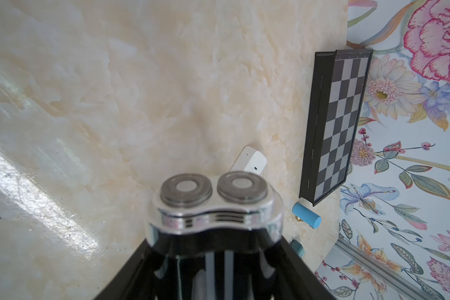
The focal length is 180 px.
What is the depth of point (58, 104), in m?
0.15
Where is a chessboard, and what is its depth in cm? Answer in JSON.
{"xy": [340, 67], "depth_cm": 32.5}
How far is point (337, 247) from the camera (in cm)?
76.0
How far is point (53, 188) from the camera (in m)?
0.17
